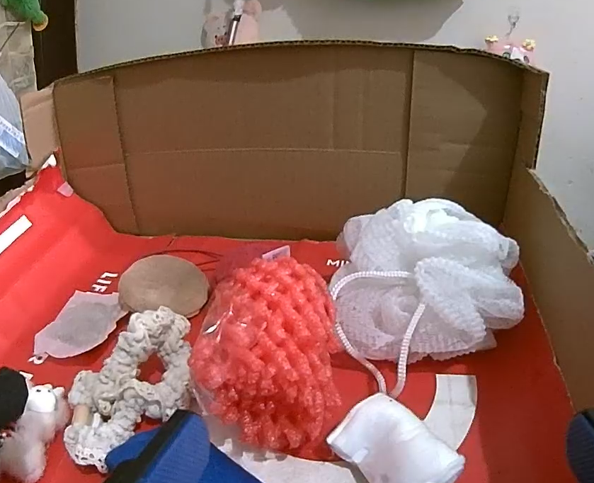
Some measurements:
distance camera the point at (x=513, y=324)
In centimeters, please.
17.4cm
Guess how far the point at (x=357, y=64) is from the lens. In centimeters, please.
24.7cm
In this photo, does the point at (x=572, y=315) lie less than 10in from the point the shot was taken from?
Yes
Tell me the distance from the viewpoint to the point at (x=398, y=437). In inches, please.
5.4in
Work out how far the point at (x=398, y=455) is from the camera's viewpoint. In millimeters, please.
131mm
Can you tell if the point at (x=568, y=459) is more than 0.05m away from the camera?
Yes
